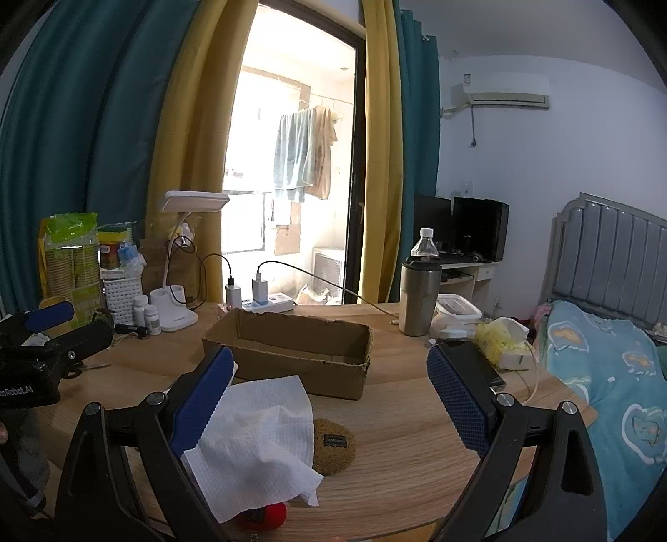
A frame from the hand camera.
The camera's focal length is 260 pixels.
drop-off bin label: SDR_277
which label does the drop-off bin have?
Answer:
The drop-off bin is labelled SDR_277.
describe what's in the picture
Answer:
A bedroom with a wooden table holding an open cardboard box, a crumpled white paper towel, a lamp and a tumbler, with gripper jaws in front, a bed on the right and a bright doorway with hanging laundry behind.
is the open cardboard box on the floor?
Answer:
No, it's on the table.
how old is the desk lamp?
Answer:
Can't tell from the photo.
Compute the depth of the spot at (362, 116) in camera coordinates. In inches, please.
Answer:
50.0 inches
Depth to the spot at (505, 204), please. In inches, please.
Answer:
60.9 inches
I wonder if the towel seen at (254, 437) is further away from the camera than the steel tumbler seen at (419, 298).
Answer:
nope
